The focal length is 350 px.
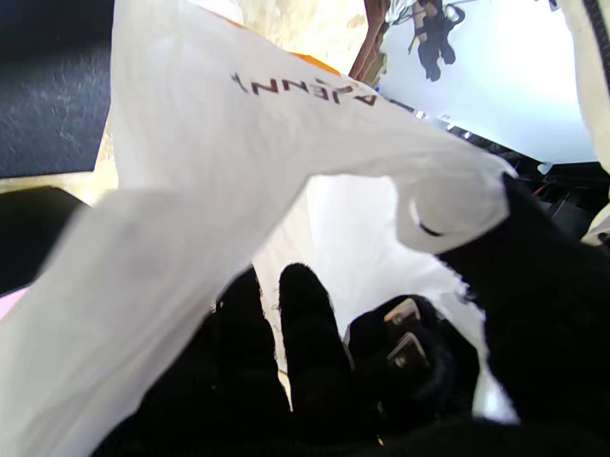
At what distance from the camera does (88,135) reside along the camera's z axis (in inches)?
8.04

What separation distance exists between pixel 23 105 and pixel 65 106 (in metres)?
0.023

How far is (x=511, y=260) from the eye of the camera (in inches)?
2.53

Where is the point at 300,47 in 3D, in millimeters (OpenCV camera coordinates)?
(-6, -237, 454)

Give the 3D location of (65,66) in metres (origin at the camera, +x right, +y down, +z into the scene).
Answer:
(-0.125, -0.085, 0.168)

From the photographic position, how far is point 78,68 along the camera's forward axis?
17.5 cm

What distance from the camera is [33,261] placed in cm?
14.9

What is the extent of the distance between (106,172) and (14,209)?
7.2 centimetres

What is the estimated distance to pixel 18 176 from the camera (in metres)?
0.181

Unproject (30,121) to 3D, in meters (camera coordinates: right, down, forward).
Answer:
(-0.144, -0.056, 0.168)

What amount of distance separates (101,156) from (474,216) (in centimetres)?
23.4

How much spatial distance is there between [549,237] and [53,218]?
0.217m

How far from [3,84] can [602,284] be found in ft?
0.718

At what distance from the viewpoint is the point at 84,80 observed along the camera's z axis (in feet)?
0.596

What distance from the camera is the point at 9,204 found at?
0.174 m

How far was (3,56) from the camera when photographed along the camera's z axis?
0.140 m

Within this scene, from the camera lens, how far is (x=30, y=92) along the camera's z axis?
0.522 feet
